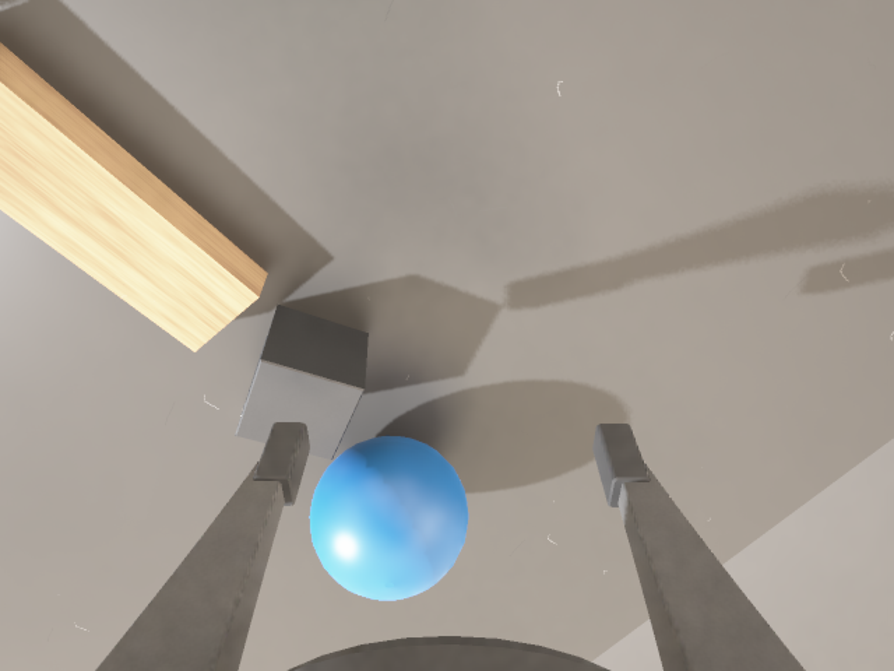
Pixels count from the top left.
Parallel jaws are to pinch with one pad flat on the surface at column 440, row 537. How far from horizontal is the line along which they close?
42°
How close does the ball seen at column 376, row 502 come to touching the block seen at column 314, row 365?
0.8 cm
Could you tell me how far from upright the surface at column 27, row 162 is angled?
90°
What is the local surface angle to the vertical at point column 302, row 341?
0°
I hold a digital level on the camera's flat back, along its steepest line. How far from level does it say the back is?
34°
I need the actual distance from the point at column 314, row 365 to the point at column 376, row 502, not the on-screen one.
4.9 cm
